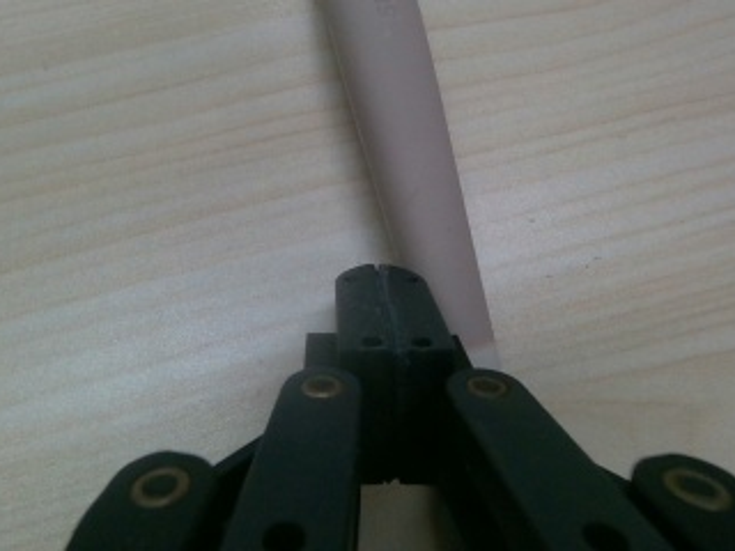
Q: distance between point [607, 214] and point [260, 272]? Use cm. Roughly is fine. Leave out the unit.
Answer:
9
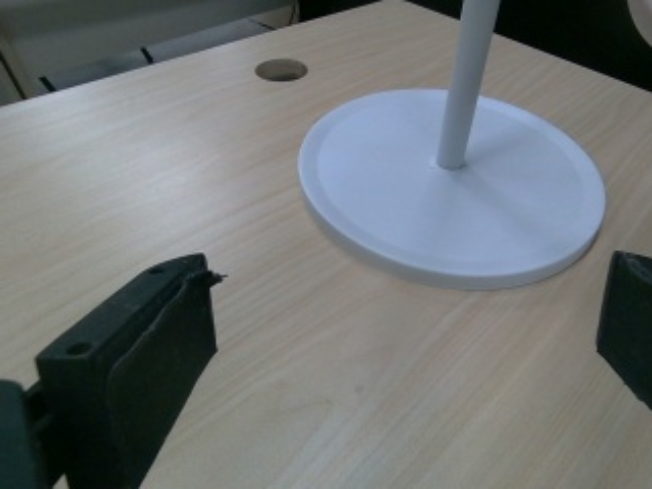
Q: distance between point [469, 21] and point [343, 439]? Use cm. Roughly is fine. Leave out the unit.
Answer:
22
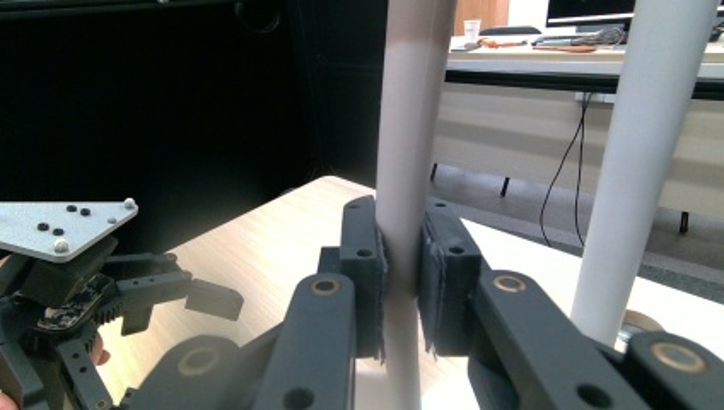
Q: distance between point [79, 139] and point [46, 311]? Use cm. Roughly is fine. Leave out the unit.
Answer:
107
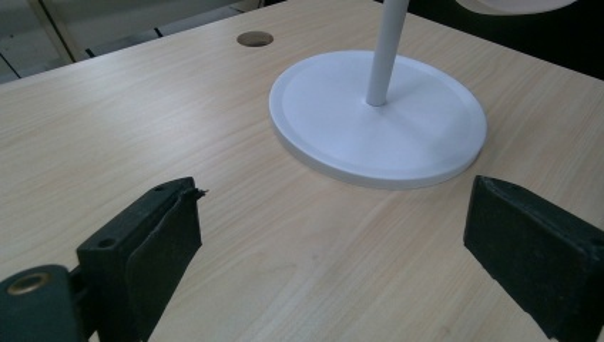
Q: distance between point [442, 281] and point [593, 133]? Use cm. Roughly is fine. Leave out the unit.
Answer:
25
